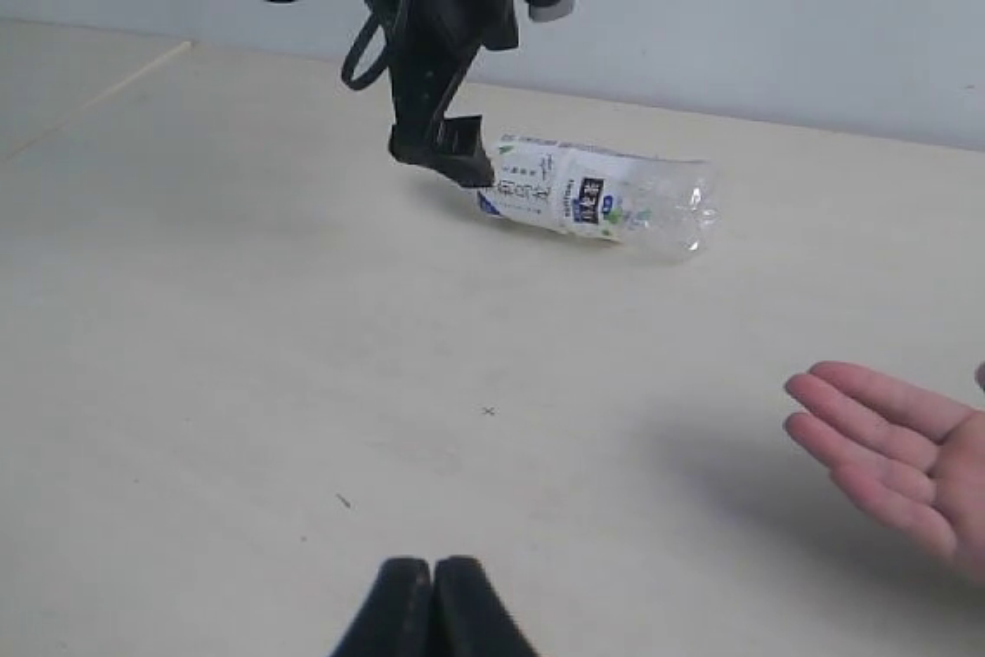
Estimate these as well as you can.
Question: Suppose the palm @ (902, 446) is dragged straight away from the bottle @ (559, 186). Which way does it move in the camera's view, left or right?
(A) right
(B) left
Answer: A

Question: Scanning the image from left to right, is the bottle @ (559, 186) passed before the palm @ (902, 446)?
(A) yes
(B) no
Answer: A

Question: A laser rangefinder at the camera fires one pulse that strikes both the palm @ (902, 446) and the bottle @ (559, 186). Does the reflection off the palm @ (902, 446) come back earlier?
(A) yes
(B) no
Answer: A

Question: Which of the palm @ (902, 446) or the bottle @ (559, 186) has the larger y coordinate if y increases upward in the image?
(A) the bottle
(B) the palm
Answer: A

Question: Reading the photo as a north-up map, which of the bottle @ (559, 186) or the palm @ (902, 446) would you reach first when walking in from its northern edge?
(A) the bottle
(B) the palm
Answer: A

